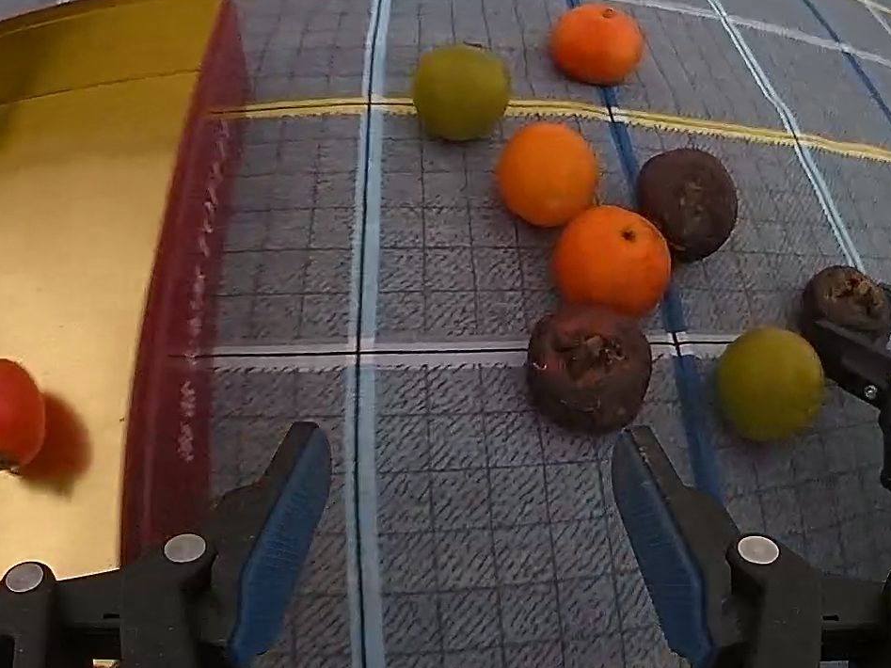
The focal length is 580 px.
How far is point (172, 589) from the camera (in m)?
0.06
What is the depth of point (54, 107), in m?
0.21
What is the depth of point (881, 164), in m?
0.26
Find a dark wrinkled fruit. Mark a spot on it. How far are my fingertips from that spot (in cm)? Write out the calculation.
Where the fingertips would meet: pixel (466, 434), depth: about 13.1 cm
Dark wrinkled fruit: pixel (588, 353), depth: about 15.3 cm
Ahead = object depth - fingertip depth = 15.3 - 13.1 = 2.2 cm
Right of the fingertips: about 3.3 cm
Down from the fingertips: about -1.6 cm
Distance = sqrt(ahead^2 + right^2 + down^2) = sqrt(2.2^2 + 3.3^2 + (-1.6)^2) = 4.3 cm
